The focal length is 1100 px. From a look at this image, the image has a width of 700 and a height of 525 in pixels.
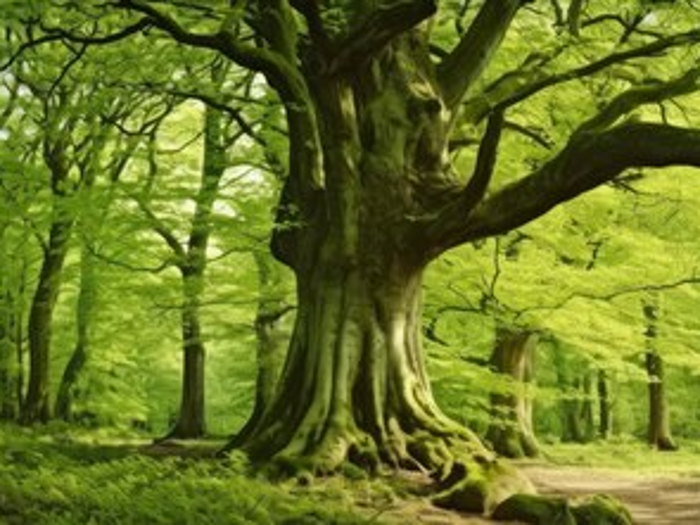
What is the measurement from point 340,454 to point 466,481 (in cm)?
142

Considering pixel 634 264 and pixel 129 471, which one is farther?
pixel 634 264

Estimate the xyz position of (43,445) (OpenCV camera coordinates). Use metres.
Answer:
(-4.07, 2.43, 14.71)

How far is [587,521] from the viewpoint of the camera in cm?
994

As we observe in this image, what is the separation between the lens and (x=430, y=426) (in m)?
12.7

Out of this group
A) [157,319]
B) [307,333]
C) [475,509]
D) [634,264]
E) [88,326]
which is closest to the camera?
[475,509]

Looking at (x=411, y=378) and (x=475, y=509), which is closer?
(x=475, y=509)

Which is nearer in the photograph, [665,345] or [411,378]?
[411,378]

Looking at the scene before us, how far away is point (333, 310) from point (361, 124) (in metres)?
2.34

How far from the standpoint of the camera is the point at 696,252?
1825 centimetres

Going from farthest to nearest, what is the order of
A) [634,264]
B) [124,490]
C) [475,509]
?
[634,264], [475,509], [124,490]

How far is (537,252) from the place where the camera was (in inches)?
731

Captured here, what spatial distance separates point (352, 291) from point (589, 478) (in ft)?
22.4

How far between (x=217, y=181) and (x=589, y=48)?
7.67 m

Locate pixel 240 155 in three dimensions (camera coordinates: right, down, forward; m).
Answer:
(-2.30, -2.26, 23.23)

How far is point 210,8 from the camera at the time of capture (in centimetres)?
1293

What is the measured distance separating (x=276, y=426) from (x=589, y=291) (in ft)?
20.6

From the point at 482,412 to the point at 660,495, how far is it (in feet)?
22.3

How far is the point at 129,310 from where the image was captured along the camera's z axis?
24555 millimetres

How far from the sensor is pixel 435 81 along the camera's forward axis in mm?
13722

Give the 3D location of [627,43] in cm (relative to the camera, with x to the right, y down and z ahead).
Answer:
(393, -309, 1536)

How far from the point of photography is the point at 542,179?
11407mm

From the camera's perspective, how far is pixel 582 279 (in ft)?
55.0
